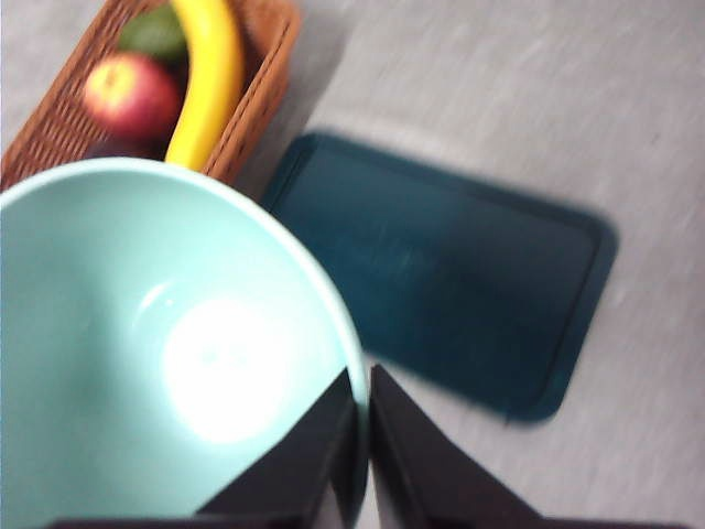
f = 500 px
the basket near (x=264, y=78) depth estimate ... 38.7 centimeters
pixel (x=297, y=71) depth estimate ... 45.9 centimeters
the plum near (x=107, y=149) depth estimate ... 41.1 centimeters
